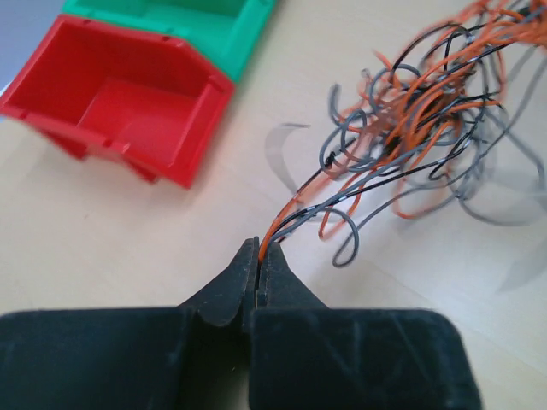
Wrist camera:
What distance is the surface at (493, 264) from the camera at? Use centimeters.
28.5
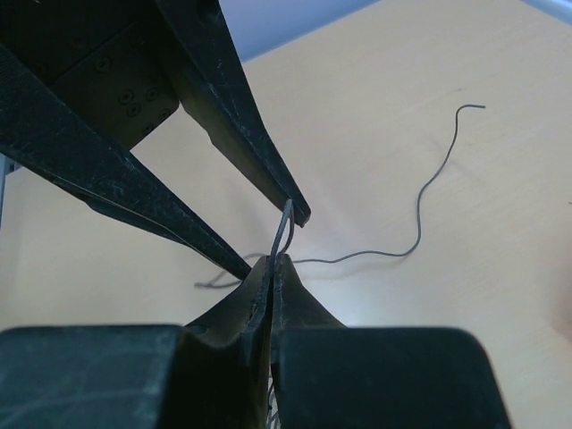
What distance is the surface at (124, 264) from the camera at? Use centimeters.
35.3
